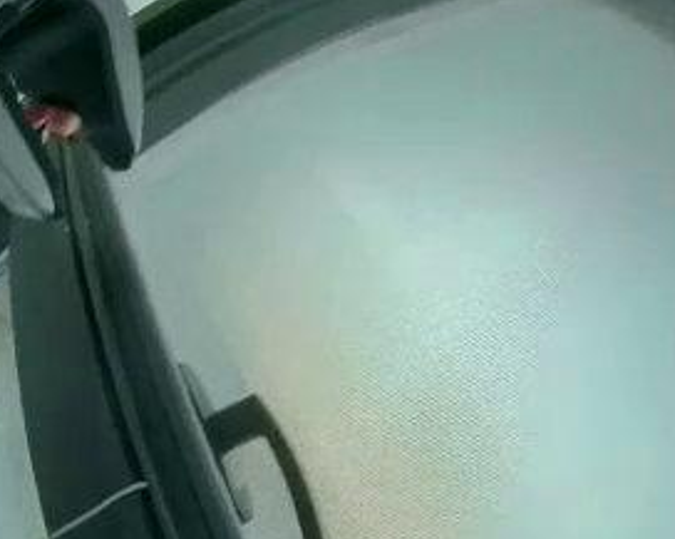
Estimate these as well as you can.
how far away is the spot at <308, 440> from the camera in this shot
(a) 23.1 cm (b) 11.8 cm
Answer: a
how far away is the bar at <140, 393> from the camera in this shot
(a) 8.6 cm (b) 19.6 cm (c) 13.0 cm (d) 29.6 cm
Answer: b
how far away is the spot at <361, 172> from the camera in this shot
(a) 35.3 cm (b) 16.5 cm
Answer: a
